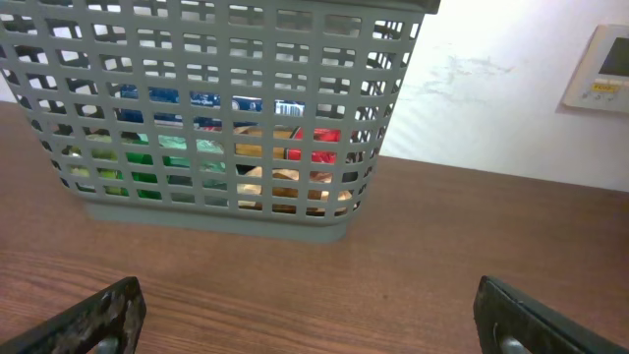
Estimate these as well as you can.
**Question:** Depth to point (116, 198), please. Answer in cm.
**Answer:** 35.3 cm

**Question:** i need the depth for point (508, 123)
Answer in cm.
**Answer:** 56.1 cm

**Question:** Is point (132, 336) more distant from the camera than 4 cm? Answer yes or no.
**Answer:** Yes

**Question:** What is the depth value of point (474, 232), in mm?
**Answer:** 428 mm

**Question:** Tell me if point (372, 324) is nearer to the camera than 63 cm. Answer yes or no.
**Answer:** Yes

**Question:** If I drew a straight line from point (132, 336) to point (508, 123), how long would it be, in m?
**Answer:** 0.635 m

